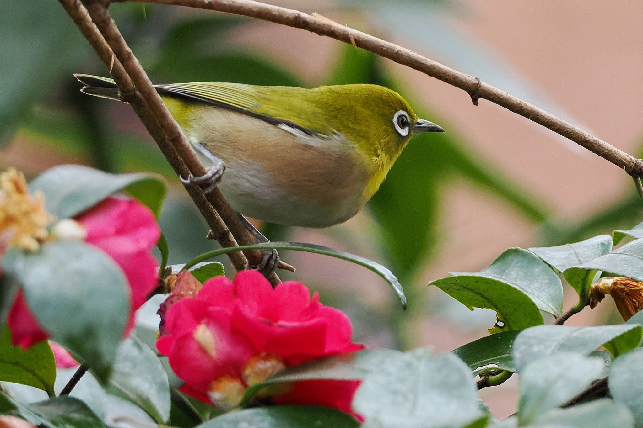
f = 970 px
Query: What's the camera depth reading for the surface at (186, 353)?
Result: 28 cm
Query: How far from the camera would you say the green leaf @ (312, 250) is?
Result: 30 cm
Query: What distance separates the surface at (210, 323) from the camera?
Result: 28 cm
